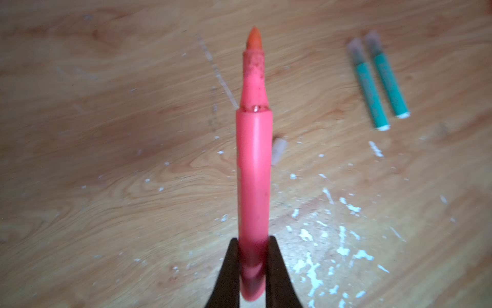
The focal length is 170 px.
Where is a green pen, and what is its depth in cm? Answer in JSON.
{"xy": [373, 41], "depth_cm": 27.1}
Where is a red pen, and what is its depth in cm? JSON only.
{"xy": [253, 113], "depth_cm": 6.3}
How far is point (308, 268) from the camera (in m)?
0.225
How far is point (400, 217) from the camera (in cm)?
25.8
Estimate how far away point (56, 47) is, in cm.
19.6
